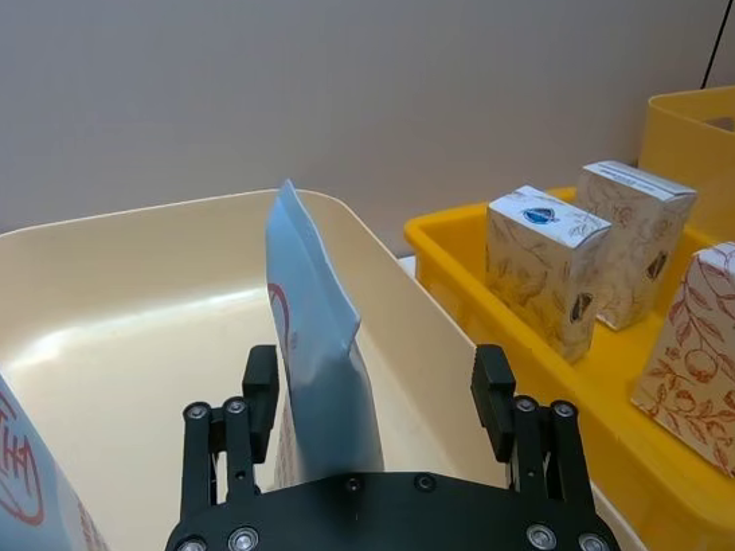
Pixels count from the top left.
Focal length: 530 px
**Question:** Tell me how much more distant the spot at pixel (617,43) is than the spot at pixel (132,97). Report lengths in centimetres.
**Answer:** 11.8

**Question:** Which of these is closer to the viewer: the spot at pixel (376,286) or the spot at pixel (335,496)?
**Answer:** spot at pixel (335,496)

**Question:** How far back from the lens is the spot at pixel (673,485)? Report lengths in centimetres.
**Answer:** 18.8

